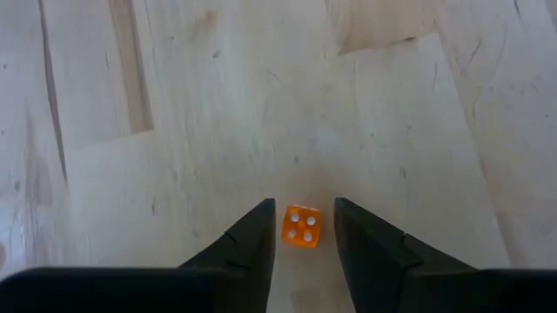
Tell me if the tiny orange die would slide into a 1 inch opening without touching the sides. yes
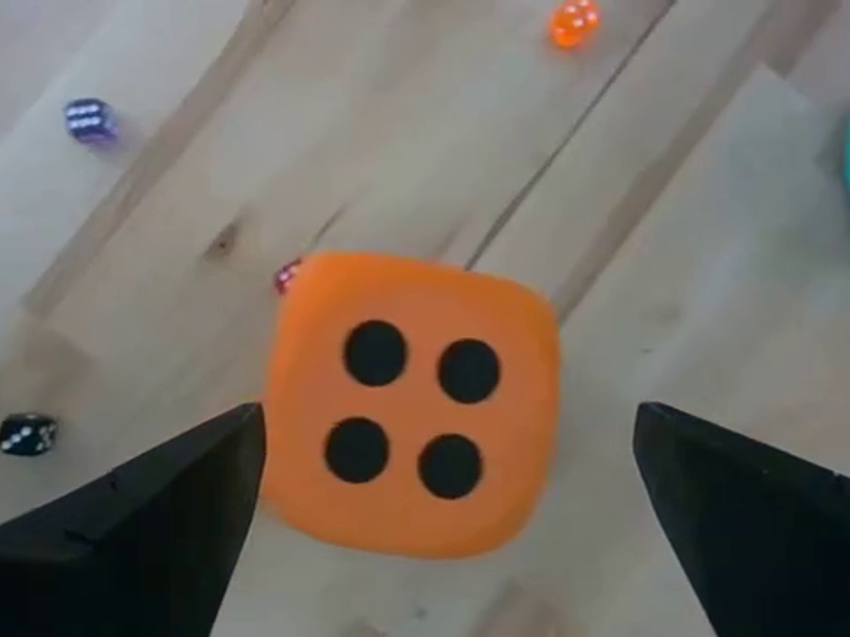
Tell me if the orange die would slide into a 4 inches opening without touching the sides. yes
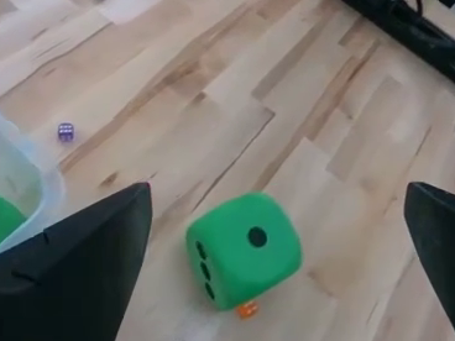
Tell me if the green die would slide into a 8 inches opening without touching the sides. yes
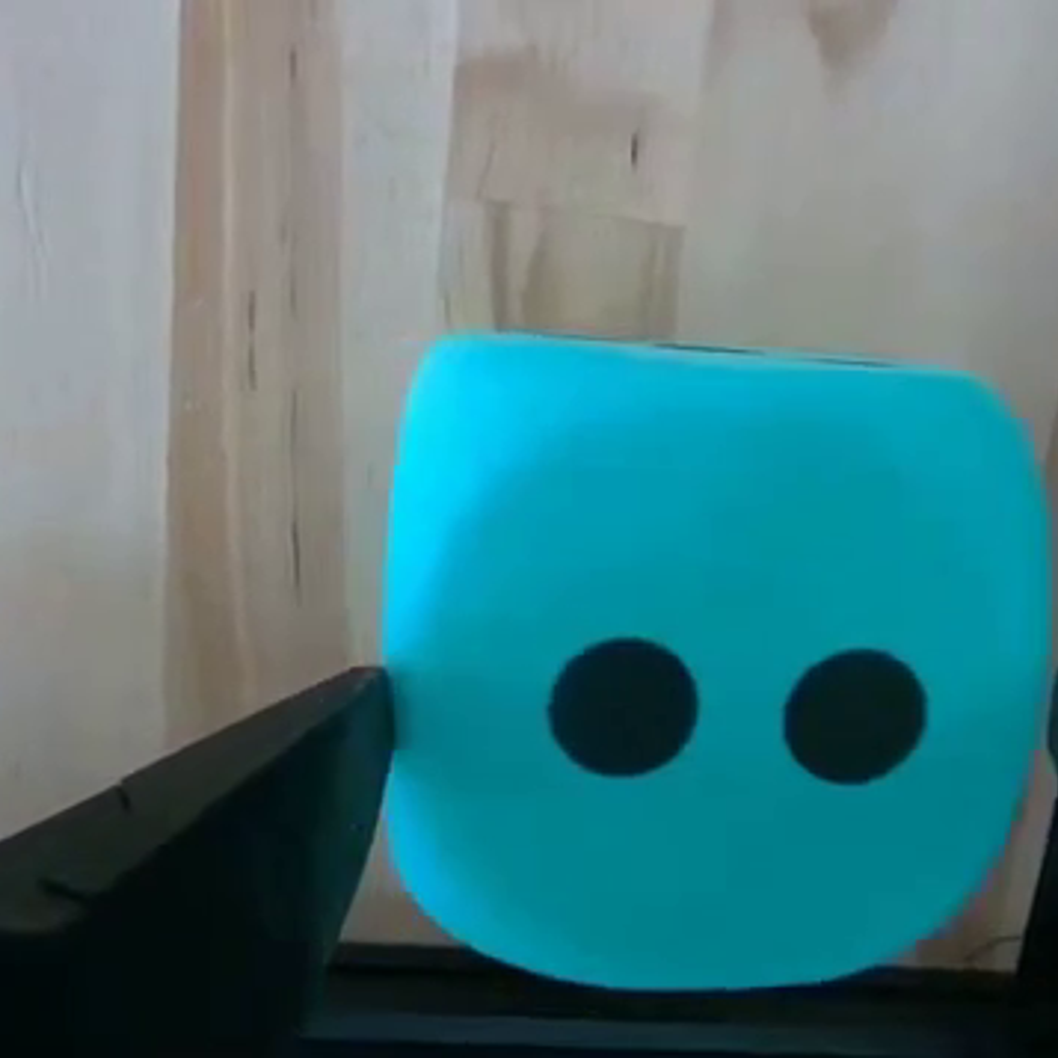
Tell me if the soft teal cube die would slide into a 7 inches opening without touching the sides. yes
